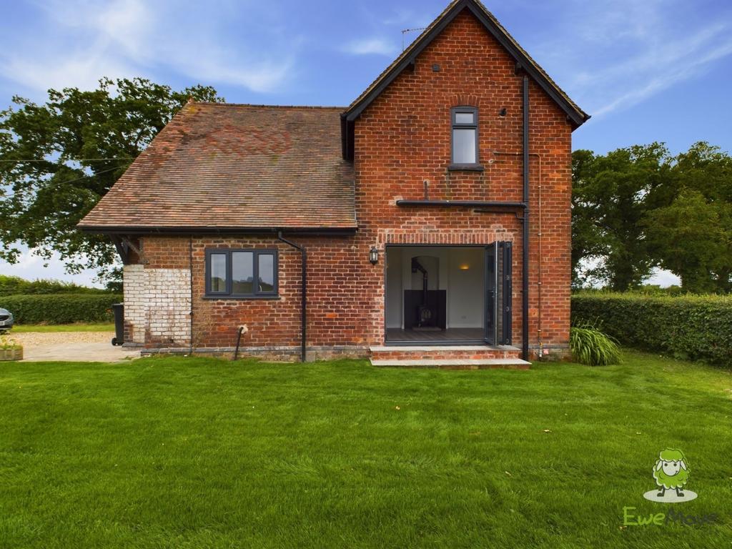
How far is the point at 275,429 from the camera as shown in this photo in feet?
14.7

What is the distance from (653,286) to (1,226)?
3346cm

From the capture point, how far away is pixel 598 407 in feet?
17.8

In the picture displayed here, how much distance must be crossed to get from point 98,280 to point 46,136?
7575 mm

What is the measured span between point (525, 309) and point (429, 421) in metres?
4.88

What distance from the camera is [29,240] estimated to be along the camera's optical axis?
18844 millimetres

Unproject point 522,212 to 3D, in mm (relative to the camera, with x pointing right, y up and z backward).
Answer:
(3547, 1398, -8742)

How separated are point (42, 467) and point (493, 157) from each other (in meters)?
9.06

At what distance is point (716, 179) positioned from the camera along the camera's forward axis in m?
24.1

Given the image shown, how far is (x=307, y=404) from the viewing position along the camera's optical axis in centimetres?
543

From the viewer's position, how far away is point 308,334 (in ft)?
28.4

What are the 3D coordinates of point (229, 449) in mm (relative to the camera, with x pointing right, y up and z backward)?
(-1393, -1788, -3957)

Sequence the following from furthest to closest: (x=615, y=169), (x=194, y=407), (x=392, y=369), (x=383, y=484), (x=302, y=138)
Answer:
1. (x=615, y=169)
2. (x=302, y=138)
3. (x=392, y=369)
4. (x=194, y=407)
5. (x=383, y=484)

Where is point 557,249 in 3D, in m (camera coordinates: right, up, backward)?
(4.40, 0.56, -8.86)

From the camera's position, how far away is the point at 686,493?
10.5 feet

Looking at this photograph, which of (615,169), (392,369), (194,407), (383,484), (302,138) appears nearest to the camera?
(383,484)

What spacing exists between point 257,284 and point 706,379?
923 cm

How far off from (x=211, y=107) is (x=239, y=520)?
1293cm

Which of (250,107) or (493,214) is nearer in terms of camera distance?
(493,214)

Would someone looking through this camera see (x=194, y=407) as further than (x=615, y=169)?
No

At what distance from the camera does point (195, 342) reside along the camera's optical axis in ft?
28.3

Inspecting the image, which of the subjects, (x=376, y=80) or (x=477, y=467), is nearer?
(x=477, y=467)

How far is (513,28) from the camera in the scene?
8977mm
